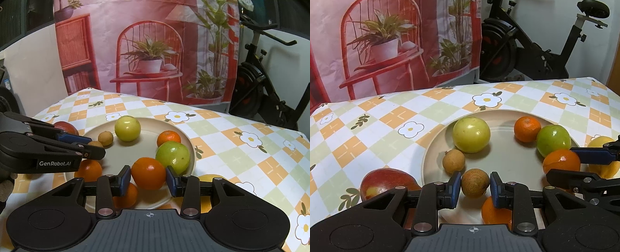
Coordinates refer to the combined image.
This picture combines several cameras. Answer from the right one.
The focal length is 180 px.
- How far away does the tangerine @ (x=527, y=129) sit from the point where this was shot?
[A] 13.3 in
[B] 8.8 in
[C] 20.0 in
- [B]
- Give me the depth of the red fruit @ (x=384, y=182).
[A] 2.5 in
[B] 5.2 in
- [B]
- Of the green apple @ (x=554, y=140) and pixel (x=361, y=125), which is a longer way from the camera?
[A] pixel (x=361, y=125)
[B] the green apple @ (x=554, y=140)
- [A]
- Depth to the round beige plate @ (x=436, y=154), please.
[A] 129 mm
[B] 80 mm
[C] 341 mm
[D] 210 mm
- [D]
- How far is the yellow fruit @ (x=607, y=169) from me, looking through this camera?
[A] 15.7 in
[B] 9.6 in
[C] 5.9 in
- [C]
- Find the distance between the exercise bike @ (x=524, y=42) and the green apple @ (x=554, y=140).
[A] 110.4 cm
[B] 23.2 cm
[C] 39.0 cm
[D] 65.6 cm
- [A]
